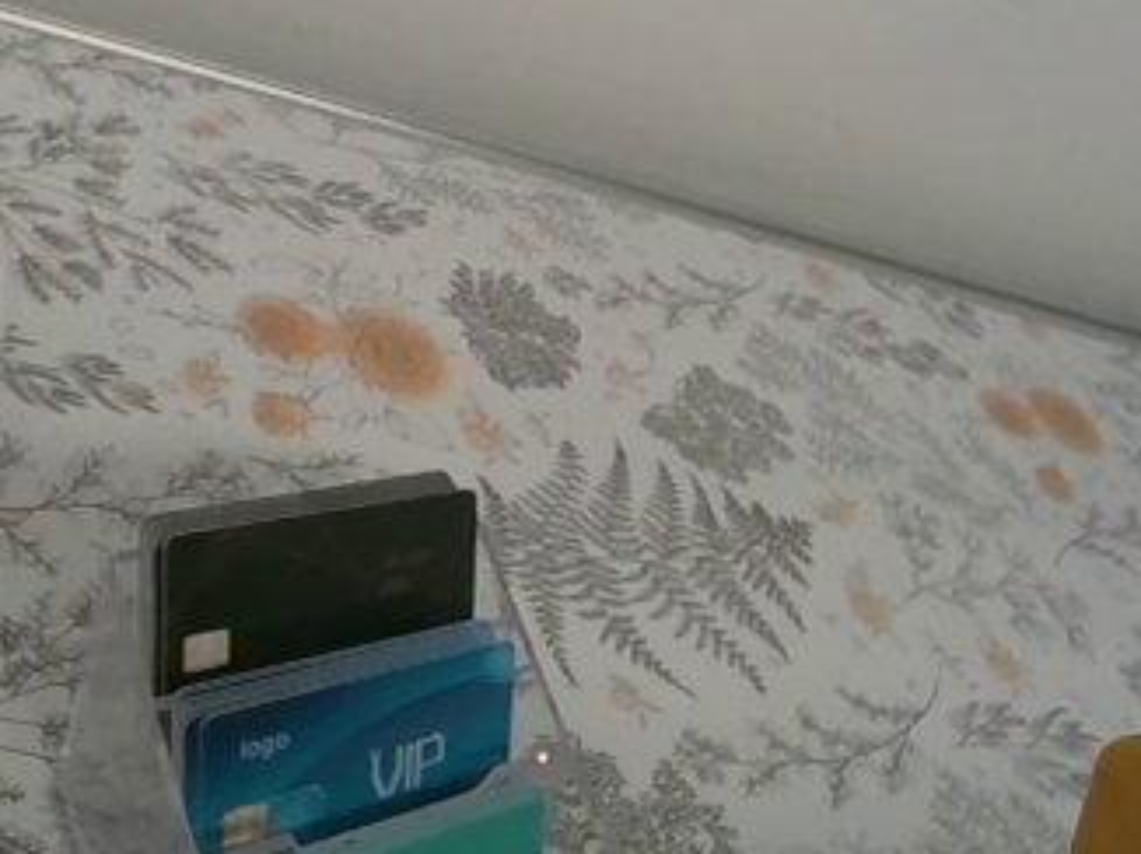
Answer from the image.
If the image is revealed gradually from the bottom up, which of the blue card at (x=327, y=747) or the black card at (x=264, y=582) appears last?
The black card
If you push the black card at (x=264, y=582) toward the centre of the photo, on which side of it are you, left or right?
Left
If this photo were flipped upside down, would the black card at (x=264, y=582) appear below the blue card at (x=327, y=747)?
Yes
